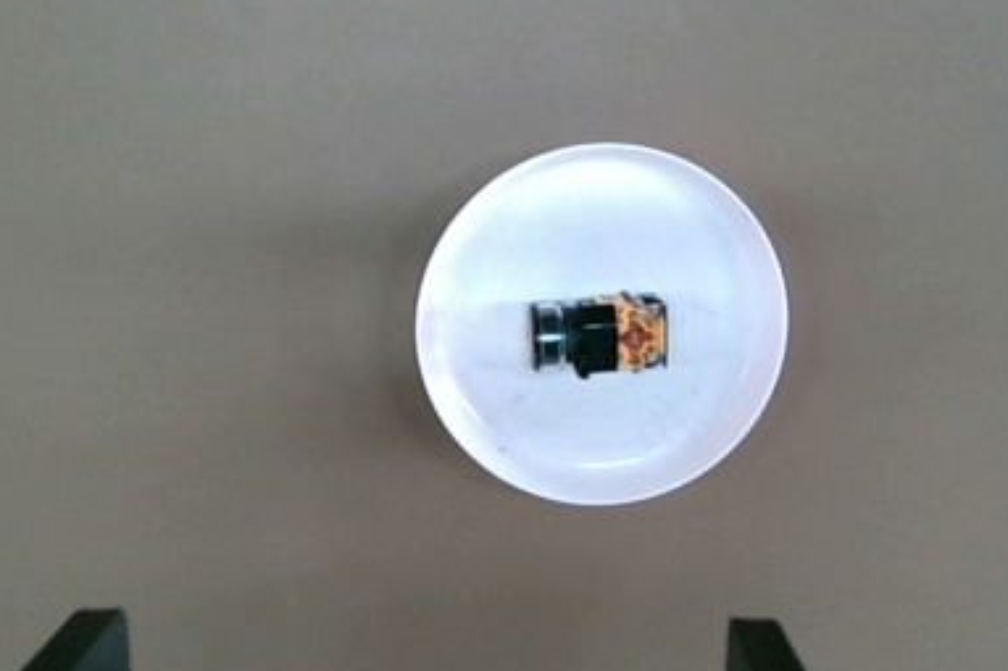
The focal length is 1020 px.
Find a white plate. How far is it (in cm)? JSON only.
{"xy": [582, 222], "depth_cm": 51.0}
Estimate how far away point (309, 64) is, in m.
0.496
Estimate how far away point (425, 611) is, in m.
0.553
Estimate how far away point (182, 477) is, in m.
0.533
